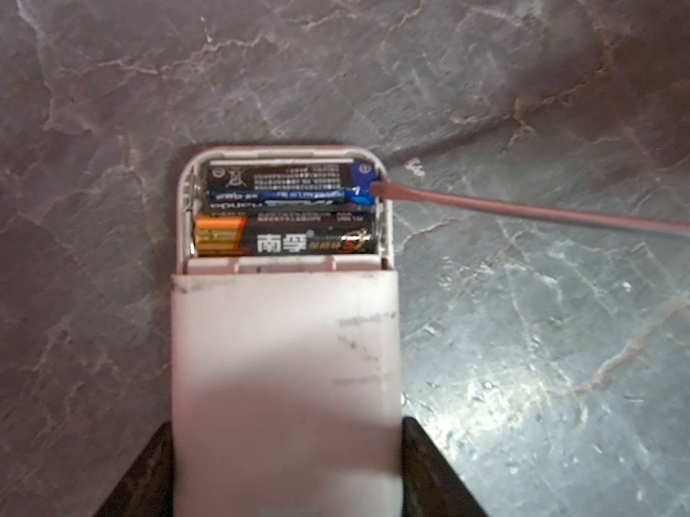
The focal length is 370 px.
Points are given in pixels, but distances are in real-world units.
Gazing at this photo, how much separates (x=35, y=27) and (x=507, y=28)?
0.134 meters

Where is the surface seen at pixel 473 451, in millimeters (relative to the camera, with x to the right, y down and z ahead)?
(33, 48, 110)

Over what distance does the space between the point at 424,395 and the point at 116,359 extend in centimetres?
8.3

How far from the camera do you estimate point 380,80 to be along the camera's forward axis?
105 millimetres

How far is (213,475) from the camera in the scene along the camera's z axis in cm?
8.2

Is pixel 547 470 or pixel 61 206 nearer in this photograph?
pixel 61 206

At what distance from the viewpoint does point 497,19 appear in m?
0.111

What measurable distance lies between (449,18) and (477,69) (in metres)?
0.016

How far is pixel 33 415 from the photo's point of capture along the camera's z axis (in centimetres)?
8.9

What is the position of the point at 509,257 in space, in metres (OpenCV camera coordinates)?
(0.044, -0.001, 0.112)

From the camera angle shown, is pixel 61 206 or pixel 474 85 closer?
pixel 61 206

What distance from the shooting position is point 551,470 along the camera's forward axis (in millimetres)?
114

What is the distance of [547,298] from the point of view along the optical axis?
0.374 feet

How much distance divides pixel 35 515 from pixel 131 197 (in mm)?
82

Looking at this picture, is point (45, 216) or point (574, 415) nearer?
point (45, 216)

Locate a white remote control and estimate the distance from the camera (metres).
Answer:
[285, 359], 0.084 metres

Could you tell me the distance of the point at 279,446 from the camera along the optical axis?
0.084m

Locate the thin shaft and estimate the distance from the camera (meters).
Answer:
[563, 214], 0.115 meters

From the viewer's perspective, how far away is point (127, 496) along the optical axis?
0.222 feet
